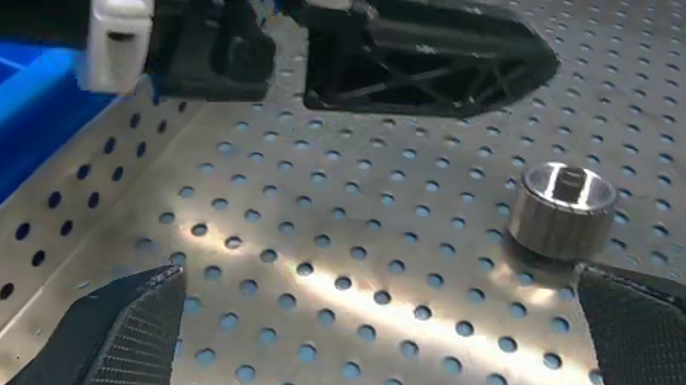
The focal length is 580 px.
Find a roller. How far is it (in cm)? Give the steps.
Pixel: (559, 209)
Opposite edges: (550, 260), (576, 166)
Size in pixels = sqrt((576 - 550)**2 + (260 - 166)**2) = 98 px
Physical size ~ 3.8 cm
Depth = focal length * physical size / size in pixels = 580 * 3.8 / 98 = 22.5 cm
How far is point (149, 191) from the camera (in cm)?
25.0
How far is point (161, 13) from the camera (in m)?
0.13
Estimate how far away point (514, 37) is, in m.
0.16
